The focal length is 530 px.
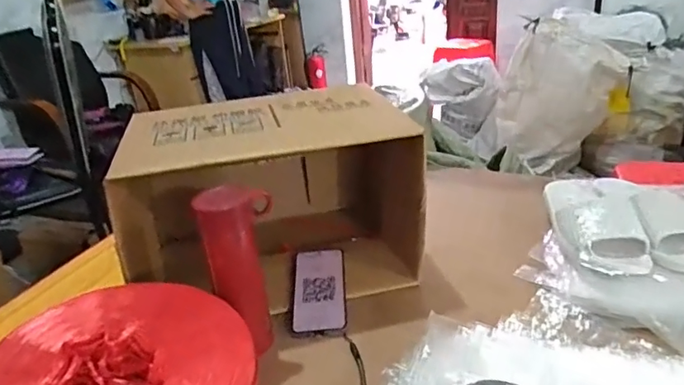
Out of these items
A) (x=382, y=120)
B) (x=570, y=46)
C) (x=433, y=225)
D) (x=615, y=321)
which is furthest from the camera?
(x=570, y=46)

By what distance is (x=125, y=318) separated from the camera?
1.934 feet

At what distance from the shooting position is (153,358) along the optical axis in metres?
0.527

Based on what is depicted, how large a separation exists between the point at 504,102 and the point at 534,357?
2.334 m

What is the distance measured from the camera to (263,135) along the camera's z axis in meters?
0.757

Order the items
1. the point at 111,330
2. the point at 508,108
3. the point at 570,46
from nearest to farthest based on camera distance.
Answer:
the point at 111,330 → the point at 570,46 → the point at 508,108

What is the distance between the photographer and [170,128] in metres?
0.800

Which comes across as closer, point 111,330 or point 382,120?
point 111,330

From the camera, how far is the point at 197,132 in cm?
76.8

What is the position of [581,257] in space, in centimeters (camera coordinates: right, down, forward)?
(35.1, 9.5, 77.1)

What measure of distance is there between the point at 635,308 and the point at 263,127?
556 millimetres

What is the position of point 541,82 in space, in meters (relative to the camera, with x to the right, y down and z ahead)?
(0.982, -0.543, 2.584)

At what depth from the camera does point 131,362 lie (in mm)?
554

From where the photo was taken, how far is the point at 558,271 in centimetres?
80.1

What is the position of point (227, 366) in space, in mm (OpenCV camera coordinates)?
(-110, 167, 504)

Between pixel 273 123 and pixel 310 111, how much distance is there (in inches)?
2.85

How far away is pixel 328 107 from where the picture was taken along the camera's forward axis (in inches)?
32.82

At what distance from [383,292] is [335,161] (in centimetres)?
32.0

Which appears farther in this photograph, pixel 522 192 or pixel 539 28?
pixel 539 28

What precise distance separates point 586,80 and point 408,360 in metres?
2.306

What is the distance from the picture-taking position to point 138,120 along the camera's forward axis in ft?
2.725

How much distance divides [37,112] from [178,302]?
2.048 metres

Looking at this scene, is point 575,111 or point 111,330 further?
point 575,111
